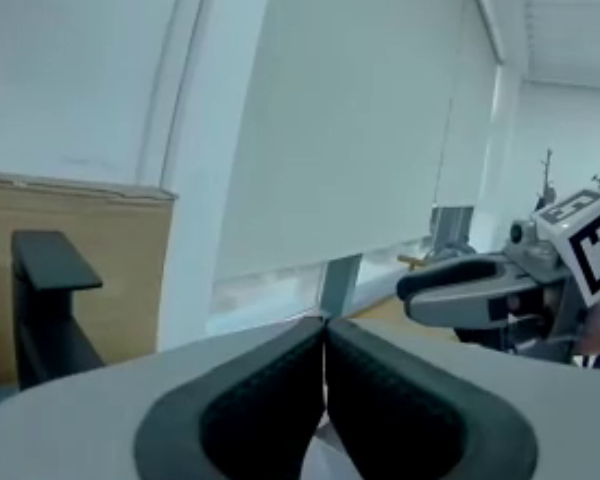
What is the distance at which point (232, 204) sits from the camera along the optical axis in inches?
30.51

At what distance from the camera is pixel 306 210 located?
101.2cm

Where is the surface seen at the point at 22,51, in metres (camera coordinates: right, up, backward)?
(-0.279, 0.167, -0.235)

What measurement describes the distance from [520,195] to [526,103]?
124.8cm

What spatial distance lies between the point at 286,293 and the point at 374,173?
0.687 m

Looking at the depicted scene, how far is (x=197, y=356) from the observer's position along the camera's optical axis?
89 millimetres

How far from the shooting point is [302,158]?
920 mm

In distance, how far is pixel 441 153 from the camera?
1.905 meters

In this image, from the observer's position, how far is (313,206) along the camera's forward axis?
103.3 centimetres

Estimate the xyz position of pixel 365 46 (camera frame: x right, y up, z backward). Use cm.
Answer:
(22.8, 66.7, -99.5)

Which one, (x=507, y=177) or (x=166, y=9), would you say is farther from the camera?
(x=507, y=177)

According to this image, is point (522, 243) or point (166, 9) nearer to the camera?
point (522, 243)

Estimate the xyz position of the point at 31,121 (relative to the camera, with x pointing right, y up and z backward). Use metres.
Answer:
(-0.276, 0.105, -0.269)

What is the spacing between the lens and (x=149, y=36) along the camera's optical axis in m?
0.322

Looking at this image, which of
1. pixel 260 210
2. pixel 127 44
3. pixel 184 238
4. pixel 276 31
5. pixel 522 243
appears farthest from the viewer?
pixel 260 210

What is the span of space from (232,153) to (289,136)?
43.4 cm

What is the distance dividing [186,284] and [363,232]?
98.3 centimetres

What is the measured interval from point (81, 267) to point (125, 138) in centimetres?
20.3

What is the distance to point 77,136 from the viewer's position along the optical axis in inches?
12.21

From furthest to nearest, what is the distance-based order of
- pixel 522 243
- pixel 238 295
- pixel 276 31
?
pixel 238 295 → pixel 276 31 → pixel 522 243

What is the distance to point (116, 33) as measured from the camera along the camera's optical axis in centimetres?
29.4

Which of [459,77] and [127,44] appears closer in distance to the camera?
[127,44]

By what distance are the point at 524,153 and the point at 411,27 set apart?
328.9 cm
